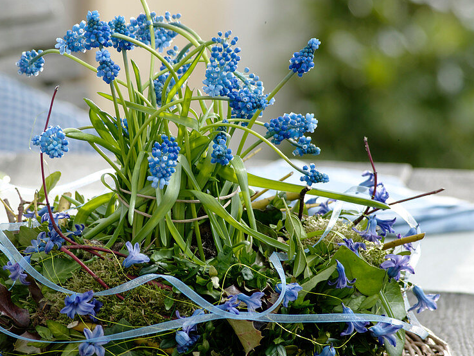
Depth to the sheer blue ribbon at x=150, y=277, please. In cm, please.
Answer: 89.4 centimetres.
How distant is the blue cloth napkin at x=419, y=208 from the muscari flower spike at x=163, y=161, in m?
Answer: 0.463 metres.
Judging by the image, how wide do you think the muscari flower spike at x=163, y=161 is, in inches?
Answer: 0.7 inches.
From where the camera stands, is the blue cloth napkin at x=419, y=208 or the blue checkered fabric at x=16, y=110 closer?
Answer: The blue cloth napkin.
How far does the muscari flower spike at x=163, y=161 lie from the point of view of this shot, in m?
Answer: 0.885 metres.
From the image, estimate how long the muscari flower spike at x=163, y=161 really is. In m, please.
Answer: 0.036 metres.
